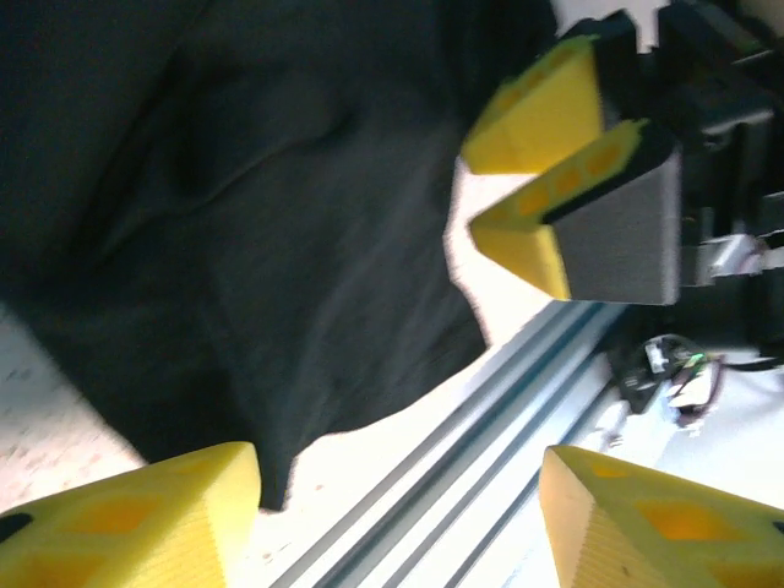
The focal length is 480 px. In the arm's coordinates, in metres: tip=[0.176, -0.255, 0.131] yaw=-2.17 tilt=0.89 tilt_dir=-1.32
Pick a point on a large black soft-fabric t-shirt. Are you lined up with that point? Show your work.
Large black soft-fabric t-shirt: at (227, 170)
Where the gripper would land if it went straight down: (212, 417)
Error right in the image ≈ -0.010 m (as if seen from straight overhead; perspective puts the point's pixel right of the landing spot)
Error up in the image ≈ 0.086 m
Image right, in the arm's axes = (cos(yaw), sin(yaw)) = (cos(-2.17), sin(-2.17)) = (-0.564, -0.826)
Image up, in the arm's axes = (-sin(yaw), cos(yaw)) = (0.826, -0.564)
Move = error right · image right + error up · image up = -0.010 · (-0.564, -0.826) + 0.086 · (0.826, -0.564) = (0.077, -0.040) m
New position = tip + move = (0.176, -0.255) + (0.077, -0.040) = (0.253, -0.295) m
Distance to move = √(0.077² + (-0.040)²) = 0.087 m
Lined up (within 0.02 m)? 0.087 ≥ 0.02, so no
